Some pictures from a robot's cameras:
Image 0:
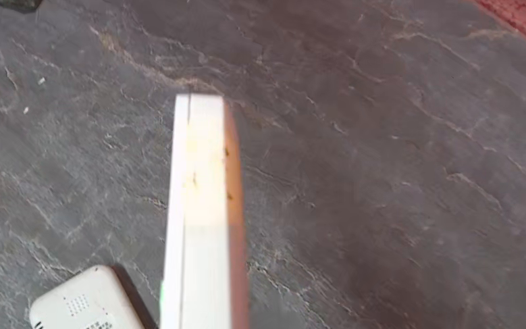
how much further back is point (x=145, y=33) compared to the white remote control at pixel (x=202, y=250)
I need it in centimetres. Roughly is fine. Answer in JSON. {"value_cm": 31}
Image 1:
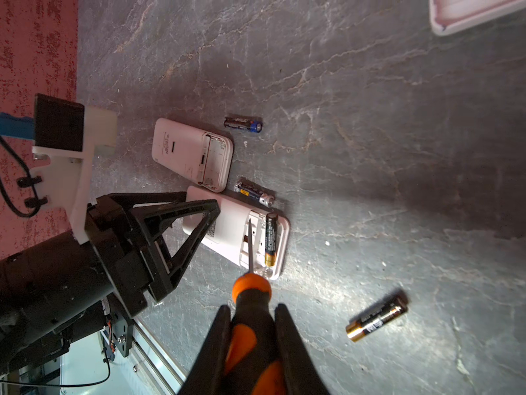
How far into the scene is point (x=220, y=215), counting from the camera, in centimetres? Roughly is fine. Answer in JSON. {"value_cm": 21}
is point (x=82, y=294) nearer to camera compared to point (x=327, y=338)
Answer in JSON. {"value": true}
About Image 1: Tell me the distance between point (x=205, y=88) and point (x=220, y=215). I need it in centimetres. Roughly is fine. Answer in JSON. {"value_cm": 14}
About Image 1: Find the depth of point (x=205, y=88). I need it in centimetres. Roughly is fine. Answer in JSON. {"value_cm": 24}
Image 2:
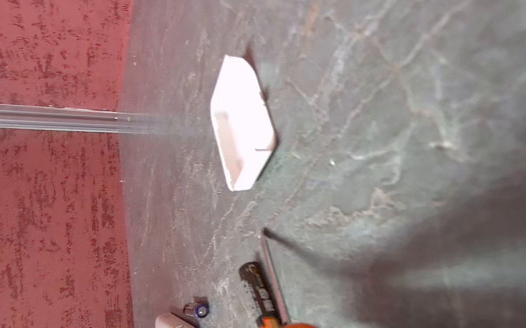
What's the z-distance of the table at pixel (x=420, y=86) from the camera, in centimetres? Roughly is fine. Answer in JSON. {"value_cm": 9}
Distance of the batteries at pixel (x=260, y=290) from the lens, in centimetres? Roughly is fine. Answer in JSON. {"value_cm": 17}
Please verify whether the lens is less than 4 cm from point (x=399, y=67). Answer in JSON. {"value": false}
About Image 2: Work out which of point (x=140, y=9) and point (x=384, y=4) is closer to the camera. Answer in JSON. {"value": "point (x=384, y=4)"}
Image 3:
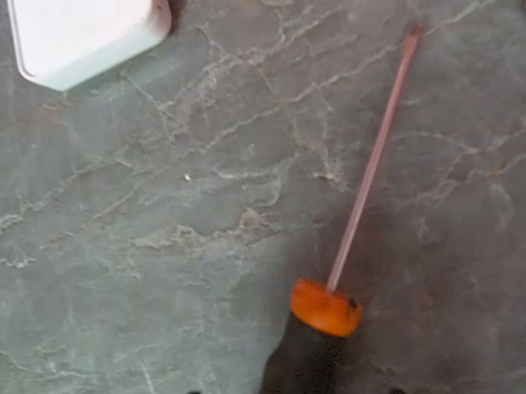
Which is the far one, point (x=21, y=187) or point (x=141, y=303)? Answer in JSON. {"value": "point (x=21, y=187)"}
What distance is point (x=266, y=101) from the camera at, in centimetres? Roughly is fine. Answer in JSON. {"value_cm": 13}
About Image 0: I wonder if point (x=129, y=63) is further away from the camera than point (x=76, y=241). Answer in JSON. {"value": true}
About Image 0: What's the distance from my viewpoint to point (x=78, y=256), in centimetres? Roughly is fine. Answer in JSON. {"value_cm": 28}
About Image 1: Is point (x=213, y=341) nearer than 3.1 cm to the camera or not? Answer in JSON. {"value": false}
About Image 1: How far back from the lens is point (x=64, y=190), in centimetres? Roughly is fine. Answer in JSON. {"value_cm": 15}
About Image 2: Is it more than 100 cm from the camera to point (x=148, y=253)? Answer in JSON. {"value": false}
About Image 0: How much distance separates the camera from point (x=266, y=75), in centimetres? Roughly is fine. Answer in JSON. {"value_cm": 38}
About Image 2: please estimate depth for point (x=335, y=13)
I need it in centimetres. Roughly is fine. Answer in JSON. {"value_cm": 12}
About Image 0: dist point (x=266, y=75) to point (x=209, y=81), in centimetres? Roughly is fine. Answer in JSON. {"value_cm": 5}
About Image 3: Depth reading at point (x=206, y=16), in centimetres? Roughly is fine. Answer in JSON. {"value_cm": 14}
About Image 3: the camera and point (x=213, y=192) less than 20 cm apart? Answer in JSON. {"value": true}
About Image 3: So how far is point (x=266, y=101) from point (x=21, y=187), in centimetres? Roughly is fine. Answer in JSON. {"value_cm": 10}
